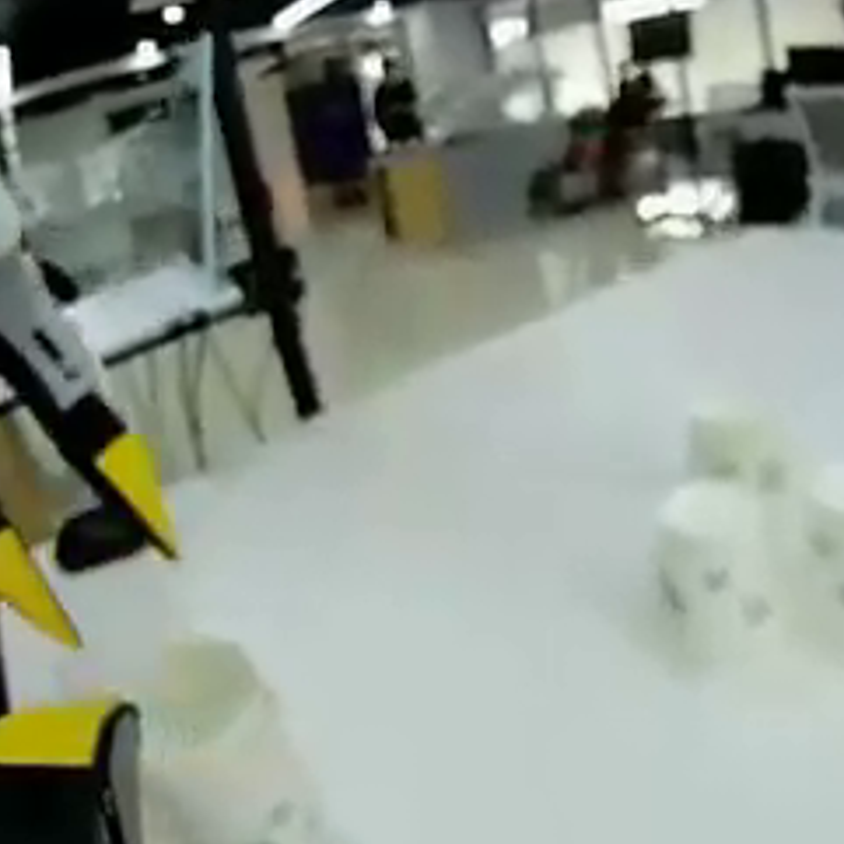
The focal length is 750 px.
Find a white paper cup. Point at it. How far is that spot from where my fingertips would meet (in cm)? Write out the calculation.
Where the fingertips would meet: pixel (594, 697), depth ≈ 12.8 cm
White paper cup: pixel (712, 544), depth ≈ 31.7 cm
Ahead = object depth − fingertip depth = 31.7 − 12.8 = 18.9 cm
Right of the fingertips ≈ 6.8 cm
Down from the fingertips ≈ 1.1 cm
Total distance = √(ahead² + right² + down²) = √(18.9² + 6.8² + 1.1²) = 20.1 cm
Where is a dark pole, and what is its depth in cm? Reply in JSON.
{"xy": [274, 274], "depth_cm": 81.9}
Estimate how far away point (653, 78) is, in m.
5.111
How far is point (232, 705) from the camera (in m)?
0.244
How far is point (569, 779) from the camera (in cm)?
30.0
